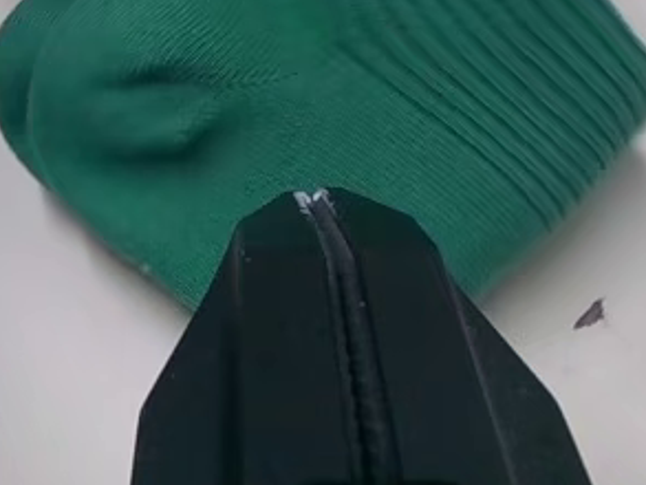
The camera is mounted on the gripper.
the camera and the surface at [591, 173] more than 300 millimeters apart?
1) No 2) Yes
1)
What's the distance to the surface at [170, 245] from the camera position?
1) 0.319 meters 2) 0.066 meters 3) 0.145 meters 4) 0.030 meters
3)
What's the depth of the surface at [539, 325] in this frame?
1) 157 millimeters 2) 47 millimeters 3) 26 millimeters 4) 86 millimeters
1)
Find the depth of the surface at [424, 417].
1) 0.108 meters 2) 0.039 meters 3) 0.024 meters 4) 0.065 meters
4)
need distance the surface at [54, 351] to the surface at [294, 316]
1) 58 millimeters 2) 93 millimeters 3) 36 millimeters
2)
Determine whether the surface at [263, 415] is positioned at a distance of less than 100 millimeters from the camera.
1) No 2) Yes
2)
